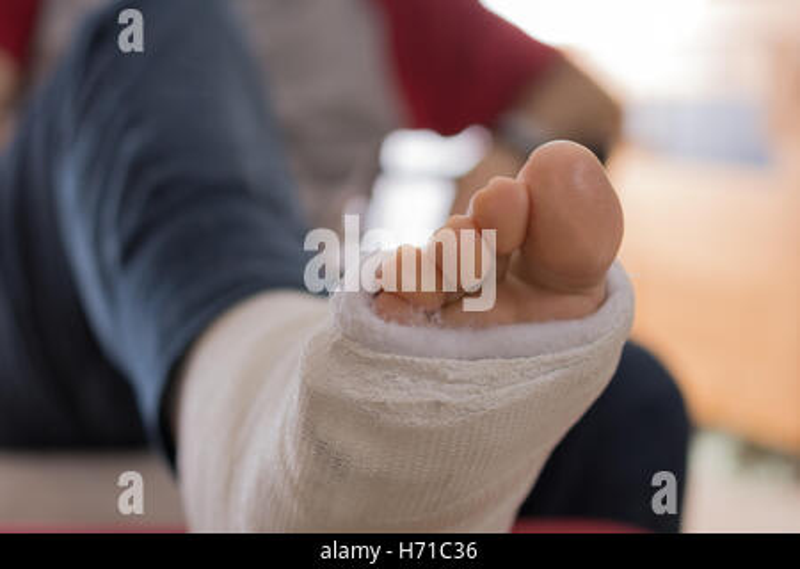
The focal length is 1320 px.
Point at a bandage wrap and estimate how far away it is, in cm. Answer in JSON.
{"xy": [388, 416], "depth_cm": 54.8}
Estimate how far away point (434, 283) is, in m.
0.528
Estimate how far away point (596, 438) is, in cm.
73.0
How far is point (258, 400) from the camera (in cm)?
66.8
